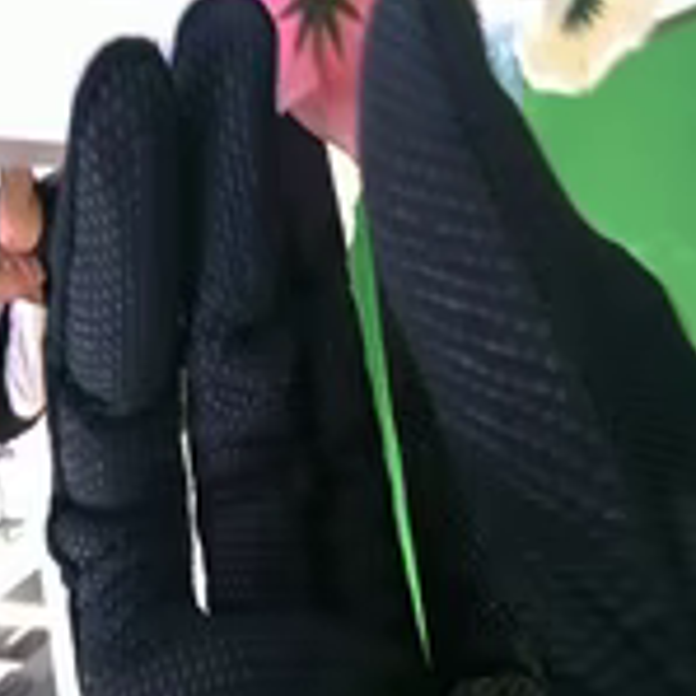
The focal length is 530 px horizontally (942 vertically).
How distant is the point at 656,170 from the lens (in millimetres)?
1145

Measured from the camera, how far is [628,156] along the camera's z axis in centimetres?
116.6

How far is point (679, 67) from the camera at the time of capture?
1.096 meters

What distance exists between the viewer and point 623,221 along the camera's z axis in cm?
118.8

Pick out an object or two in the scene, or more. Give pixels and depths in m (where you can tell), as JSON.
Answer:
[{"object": "pink flower", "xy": [324, 16]}, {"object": "cream flower", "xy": [581, 35], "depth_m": 0.181}]

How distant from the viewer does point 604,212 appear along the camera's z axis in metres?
1.204

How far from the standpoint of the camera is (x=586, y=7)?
0.181m

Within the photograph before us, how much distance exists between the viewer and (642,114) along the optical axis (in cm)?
114.1

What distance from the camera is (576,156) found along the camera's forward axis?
121.1 centimetres
